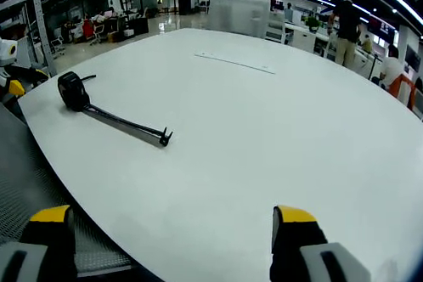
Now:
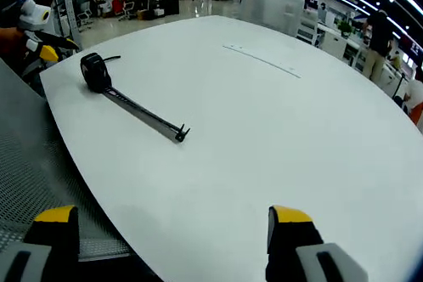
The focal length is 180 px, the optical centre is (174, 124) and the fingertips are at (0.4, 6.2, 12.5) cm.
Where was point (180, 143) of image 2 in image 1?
[165, 147]
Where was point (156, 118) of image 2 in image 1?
[137, 126]
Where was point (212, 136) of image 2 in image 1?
[196, 137]
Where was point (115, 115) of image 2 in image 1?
[96, 130]
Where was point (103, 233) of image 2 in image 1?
[100, 247]
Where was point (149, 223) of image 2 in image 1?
[145, 230]
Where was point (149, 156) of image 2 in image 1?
[135, 165]
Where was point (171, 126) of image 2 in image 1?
[153, 132]
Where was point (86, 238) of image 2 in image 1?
[82, 251]
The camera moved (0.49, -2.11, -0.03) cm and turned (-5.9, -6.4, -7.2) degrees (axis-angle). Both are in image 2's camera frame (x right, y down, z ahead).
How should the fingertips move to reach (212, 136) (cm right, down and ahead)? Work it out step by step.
Match in image 1: (196, 137)
Lens distortion: small
With the camera's turn undone = (196, 137) rotated by (5.9, 6.4, 7.2) degrees = (216, 123)
Disparity in y = 123 - 136 = -13 px
Pixels from centre = 123 - 124 = -1 px
Depth = (focal length * move down - pixels from centre * move ahead) / disparity = (180 * (-2.11) - (-1) * (-0.03)) / (-13) = (-379.8 - 0.03) / (-13) = -379.83 / (-13) = 29.2 cm
Right of the camera = (x - centre x) * depth / focal length = (212 - 174) * 29.2 / 180 = 6.2 cm
Down from the camera = (y - centre y) * depth / focal length = (136 - 124) * 29.2 / 180 = 1.9 cm
Offset = (right, down, depth) - fingertips = (6.2, 1.9, 29.2) - (0.4, 6.2, 12.5) = (5.8, -4.3, 16.7) cm
Between the fingers? no
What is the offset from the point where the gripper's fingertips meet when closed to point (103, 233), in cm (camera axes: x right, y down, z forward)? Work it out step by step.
Match in image 1: (100, 247)
Lens distortion: too large to triangulate
Depth ≈ 17.5 cm
Right of the camera ≈ -8.5 cm
Down from the camera ≈ 13.0 cm
Offset = (right, down, depth) - fingertips = (-8.5, 13.0, 17.5) - (0.4, 6.2, 12.5) = (-8.9, 6.8, 5.0) cm
Between the fingers? no
